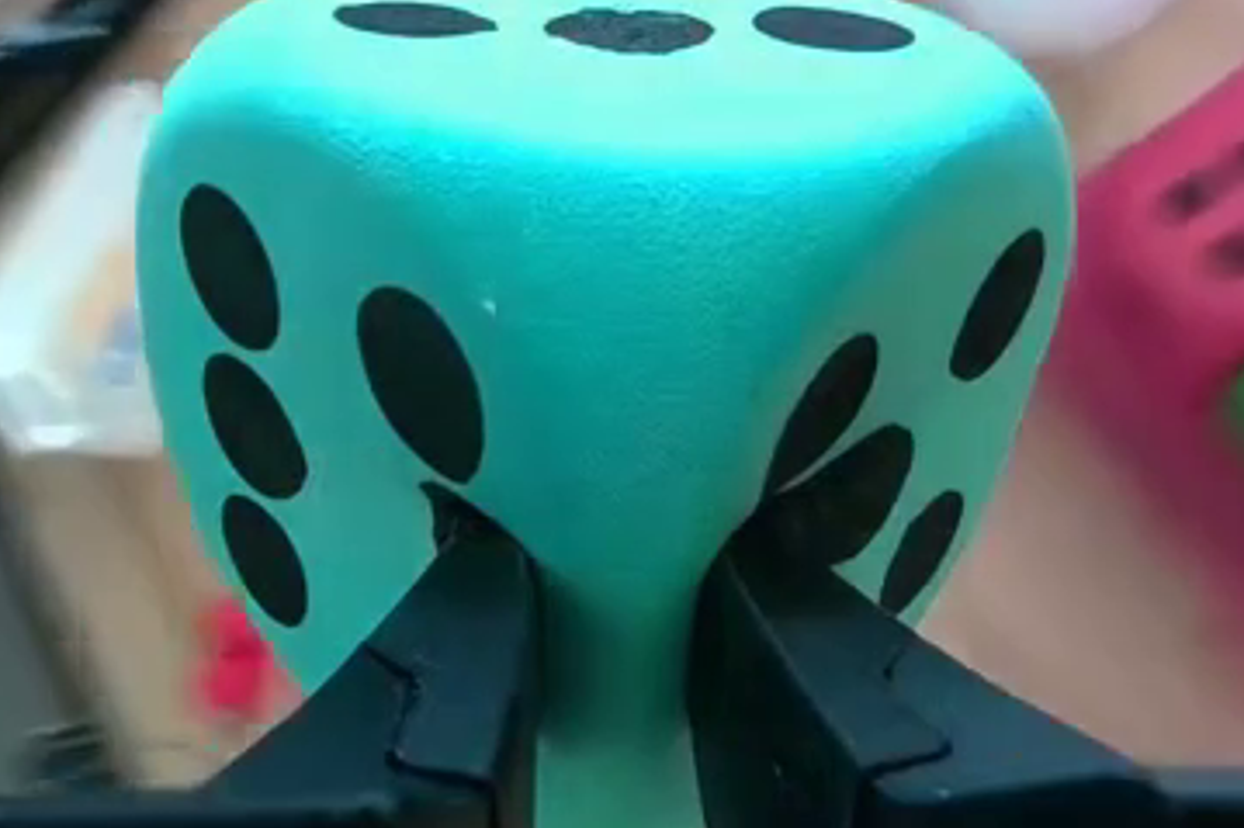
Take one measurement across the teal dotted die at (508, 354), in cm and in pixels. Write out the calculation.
Actual size ≈ 10.2 cm
Endpoints: (139, 231), (977, 511)
Size in the image = sqrt((977 - 139)^2 + (511 - 231)^2) = 884 px
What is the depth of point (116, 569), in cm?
68.0
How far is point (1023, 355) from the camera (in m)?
0.13
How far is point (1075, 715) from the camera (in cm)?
43.6
